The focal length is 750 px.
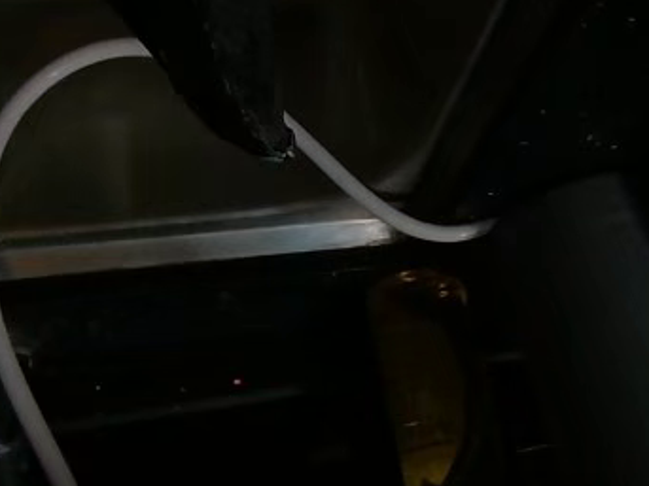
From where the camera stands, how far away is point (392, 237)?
20.16 inches

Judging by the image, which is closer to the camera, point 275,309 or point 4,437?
point 4,437

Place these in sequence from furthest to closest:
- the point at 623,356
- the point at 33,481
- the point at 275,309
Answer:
the point at 275,309, the point at 33,481, the point at 623,356

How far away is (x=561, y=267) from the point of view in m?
0.43

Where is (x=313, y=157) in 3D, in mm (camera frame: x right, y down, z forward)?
(-6, -53, 474)

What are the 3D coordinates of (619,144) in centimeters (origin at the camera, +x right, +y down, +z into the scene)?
(16.8, -5.7, 41.1)

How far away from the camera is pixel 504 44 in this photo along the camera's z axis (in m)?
0.35

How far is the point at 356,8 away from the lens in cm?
48.9

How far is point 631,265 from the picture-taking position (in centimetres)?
41.3

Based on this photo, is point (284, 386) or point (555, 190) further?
point (284, 386)

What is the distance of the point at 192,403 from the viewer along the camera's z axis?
21.72 inches

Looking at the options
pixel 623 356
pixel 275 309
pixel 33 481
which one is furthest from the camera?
pixel 275 309

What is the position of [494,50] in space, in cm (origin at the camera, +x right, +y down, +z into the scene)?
(8.3, -9.4, 35.8)

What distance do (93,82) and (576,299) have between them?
332mm

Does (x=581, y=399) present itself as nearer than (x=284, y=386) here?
Yes

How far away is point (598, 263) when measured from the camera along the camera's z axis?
41.8 cm

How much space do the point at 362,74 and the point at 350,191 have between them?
76 millimetres

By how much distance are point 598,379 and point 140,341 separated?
31.5 centimetres

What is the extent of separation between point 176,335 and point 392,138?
0.704ft

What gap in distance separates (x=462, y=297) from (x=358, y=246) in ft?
0.32

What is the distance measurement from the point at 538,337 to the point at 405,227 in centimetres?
10.7

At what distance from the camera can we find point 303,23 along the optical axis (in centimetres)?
51.1

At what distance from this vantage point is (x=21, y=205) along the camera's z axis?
47.5cm
